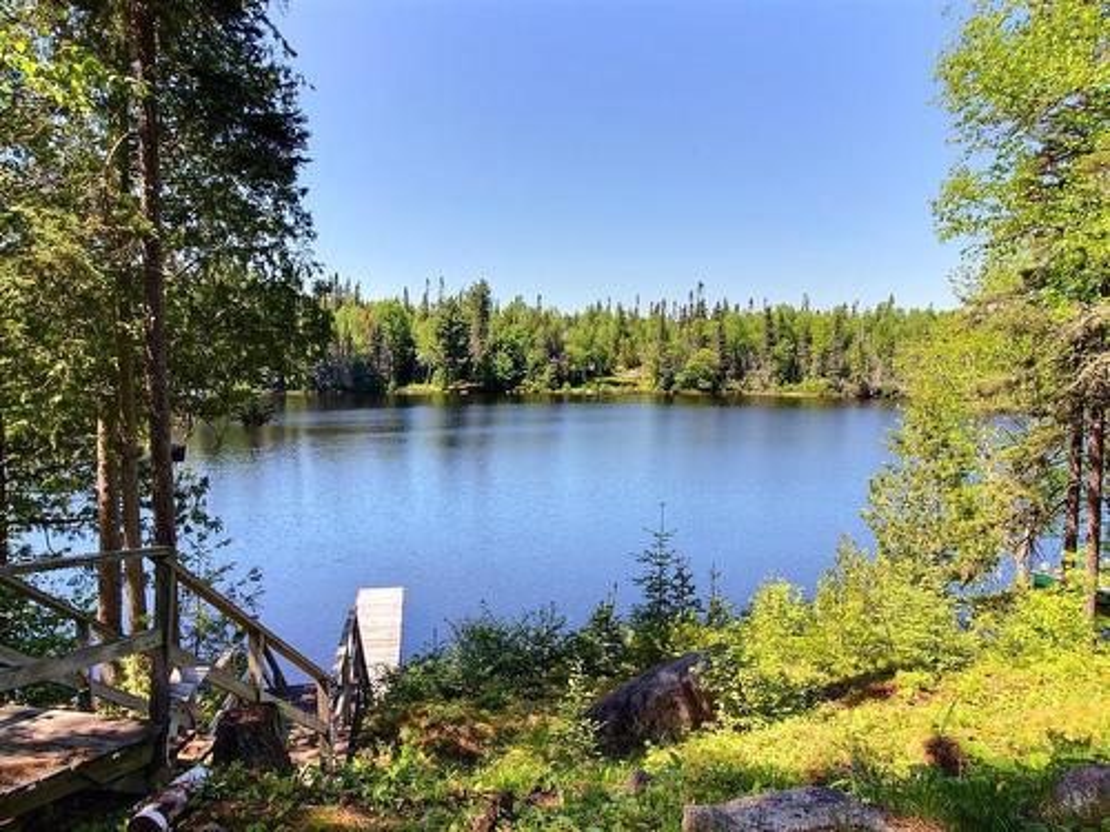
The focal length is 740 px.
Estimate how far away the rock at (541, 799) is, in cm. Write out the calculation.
Endpoints: (523, 800), (564, 798)
Physical span ≈ 27.2 cm
Span in pixels = √((564 − 523)² + (800 − 798)²) = 41 px
Depth = focal length × physical span ÷ span in pixels = 740 × 27.2 ÷ 41 = 490.9 cm
